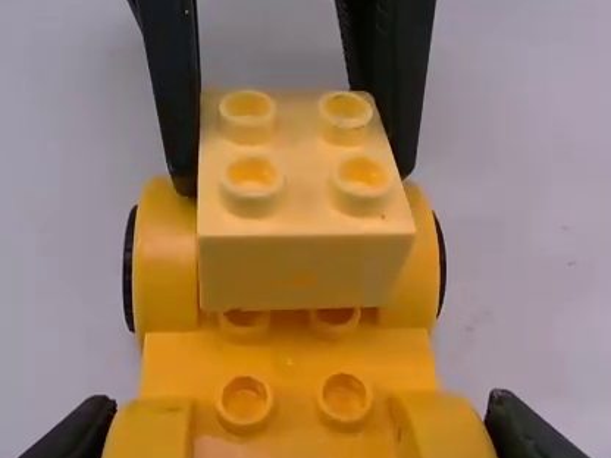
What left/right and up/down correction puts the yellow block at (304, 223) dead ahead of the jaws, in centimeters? 0.1 centimetres to the right / 3.5 centimetres up
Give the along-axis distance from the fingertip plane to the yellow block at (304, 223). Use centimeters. 0.6 centimetres
